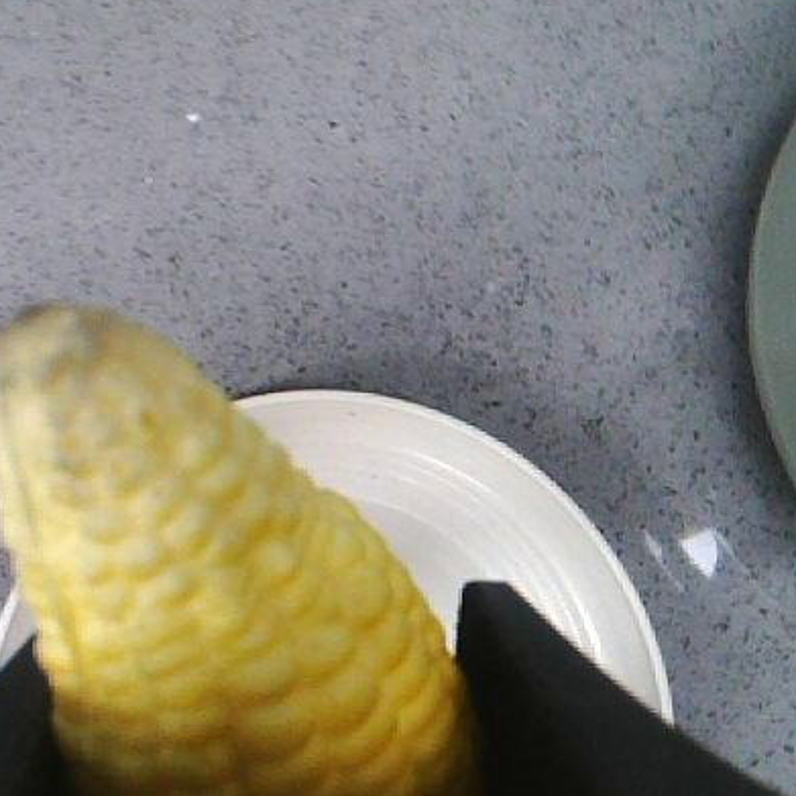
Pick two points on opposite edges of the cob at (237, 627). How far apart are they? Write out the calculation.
True span ≈ 3.6 cm
Edge pixels: (49, 679), (410, 580)
Span in the image = √((410 − 49)² + (679 − 580)²) = 374 px
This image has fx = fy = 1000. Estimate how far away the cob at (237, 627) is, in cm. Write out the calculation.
Distance from the camera = focal length × true span / span in the image = 1000 × 3.6 / 374 = 9.6 cm
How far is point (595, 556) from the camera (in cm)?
29.7
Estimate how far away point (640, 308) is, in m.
0.337
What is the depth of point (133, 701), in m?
0.090
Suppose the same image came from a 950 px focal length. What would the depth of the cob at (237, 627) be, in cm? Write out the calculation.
Distance from the camera = focal length × true span / span in the image = 950 × 3.6 / 374 = 9.1 cm
